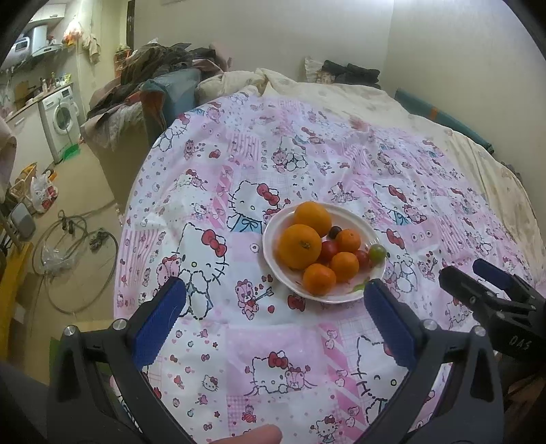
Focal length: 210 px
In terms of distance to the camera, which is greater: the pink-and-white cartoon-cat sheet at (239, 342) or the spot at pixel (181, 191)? The spot at pixel (181, 191).
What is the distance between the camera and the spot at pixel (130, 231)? Roughly 30.6 cm.
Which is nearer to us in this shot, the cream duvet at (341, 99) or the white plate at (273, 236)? The white plate.
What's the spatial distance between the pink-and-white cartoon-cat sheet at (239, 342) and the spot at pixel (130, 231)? Roughly 26.2 cm.
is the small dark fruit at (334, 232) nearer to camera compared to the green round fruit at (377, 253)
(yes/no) No.
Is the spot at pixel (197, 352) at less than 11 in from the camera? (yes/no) Yes.
